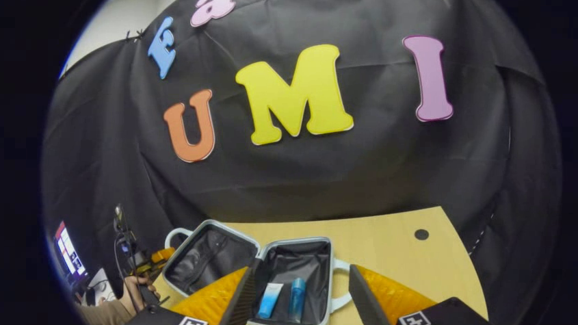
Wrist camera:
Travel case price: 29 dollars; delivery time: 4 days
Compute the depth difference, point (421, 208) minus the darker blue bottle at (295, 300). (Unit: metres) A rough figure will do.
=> 0.29
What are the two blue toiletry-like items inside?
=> The open case
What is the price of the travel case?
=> The travel case costs 29 dollars.
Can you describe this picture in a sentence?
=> A small open case with two blue items inside sits on a light wooden table, in front of a black cloth backdrop decorated with colorful letters.
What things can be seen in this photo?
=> There is a wooden table, an open case with two blue items in it, orange gripper fingers, a black cloth and colorful letters.
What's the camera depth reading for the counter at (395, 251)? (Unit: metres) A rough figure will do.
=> 0.59
